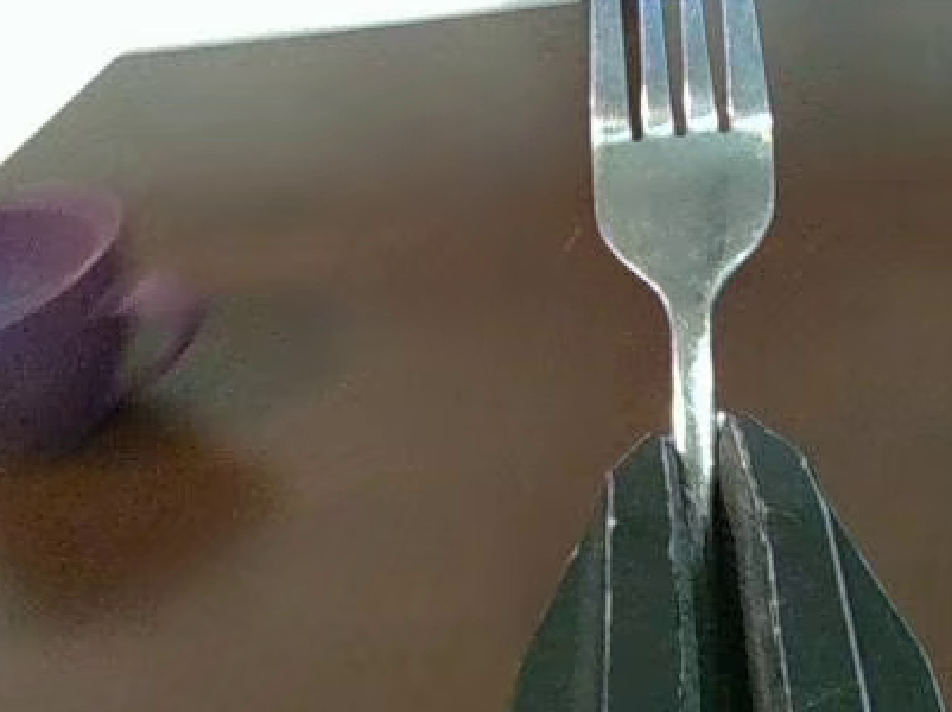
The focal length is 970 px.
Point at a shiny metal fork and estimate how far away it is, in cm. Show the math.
Location: (684, 191)
Opposite edges: (597, 202), (772, 202)
Size in pixels = 772 − 597 = 175 px
Actual size ≈ 2.3 cm
Distance = focal length × actual size / size in pixels = 970 × 2.3 / 175 = 12.7 cm
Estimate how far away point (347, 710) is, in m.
0.24
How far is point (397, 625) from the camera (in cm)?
25.6
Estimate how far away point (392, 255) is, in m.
0.40
